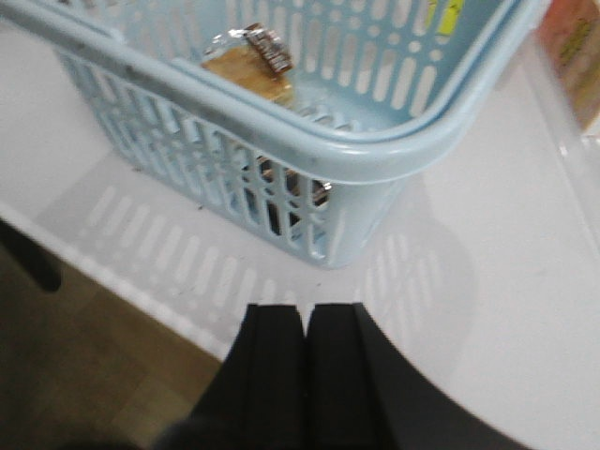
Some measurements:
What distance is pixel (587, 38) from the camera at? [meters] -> 0.429 m.
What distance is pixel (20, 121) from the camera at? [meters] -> 0.461 m.
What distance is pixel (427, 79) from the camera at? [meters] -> 0.399 m.
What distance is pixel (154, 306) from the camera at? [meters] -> 0.359 m.
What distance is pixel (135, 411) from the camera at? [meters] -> 1.087 m.
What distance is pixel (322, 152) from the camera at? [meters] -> 0.200 m.
